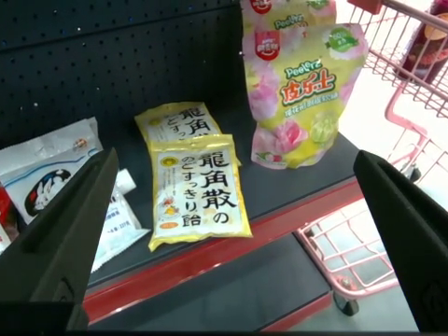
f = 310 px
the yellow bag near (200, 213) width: 12 cm
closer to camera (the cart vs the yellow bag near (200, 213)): The yellow bag
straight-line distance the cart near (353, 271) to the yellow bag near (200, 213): 59 cm
